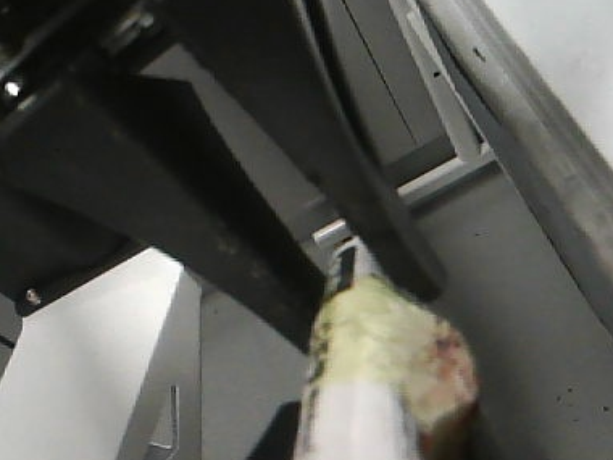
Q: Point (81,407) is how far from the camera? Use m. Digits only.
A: 0.454
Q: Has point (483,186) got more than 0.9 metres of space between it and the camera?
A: Yep
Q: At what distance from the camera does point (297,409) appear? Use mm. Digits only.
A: 109
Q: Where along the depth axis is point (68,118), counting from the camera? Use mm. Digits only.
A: 140
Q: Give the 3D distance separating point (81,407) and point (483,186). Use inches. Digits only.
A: 45.0
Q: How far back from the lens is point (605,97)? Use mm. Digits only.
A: 226
